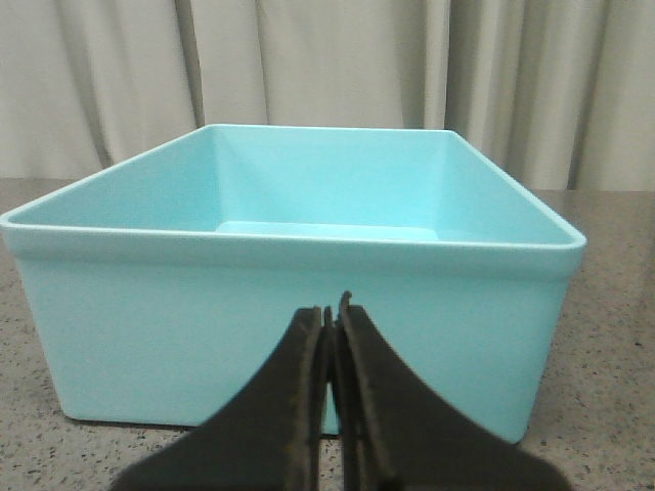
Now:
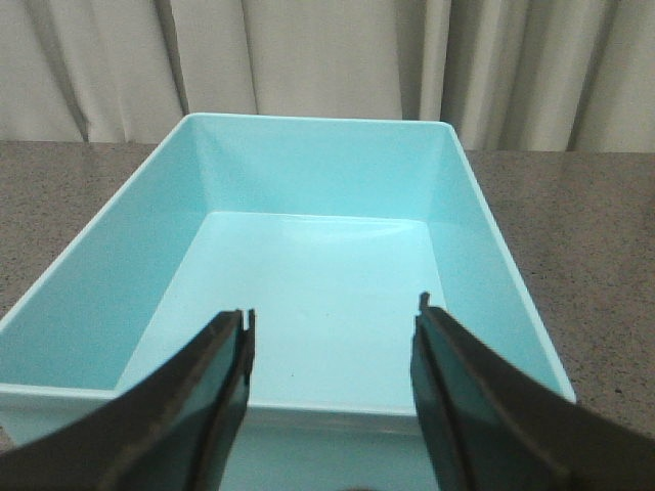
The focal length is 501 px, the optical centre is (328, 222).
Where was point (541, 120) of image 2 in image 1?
[541, 159]
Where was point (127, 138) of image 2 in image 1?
hidden
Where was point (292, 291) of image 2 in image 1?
hidden
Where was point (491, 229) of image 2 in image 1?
[498, 175]
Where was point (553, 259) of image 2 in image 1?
hidden
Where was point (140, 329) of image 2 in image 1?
hidden
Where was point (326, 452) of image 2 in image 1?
hidden
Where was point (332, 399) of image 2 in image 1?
hidden
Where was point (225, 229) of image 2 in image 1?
[238, 234]
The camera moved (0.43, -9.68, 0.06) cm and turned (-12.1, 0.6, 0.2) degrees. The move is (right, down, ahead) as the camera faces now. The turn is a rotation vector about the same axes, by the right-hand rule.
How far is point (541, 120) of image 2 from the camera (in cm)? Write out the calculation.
In image 1: (541, 159)
Lens distortion: small
Without the rotation = (541, 159) rotated by (12.1, -0.6, -0.2) degrees = (545, 47)
Parallax in y = 47 - 120 = -73 px
Pixels from centre = 47 - 222 = -175 px
Depth = (focal length × move down - pixels from centre × move ahead) / parallax = (501 × (-9.68) - (-175) × 0.06) / (-73) = (-4849.68 - (-10.5)) / (-73) = -4839.18 / (-73) = 66.3 cm
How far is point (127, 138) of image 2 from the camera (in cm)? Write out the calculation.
In image 1: hidden, so can't triangulate
Estimated depth ≈ 65.5 cm
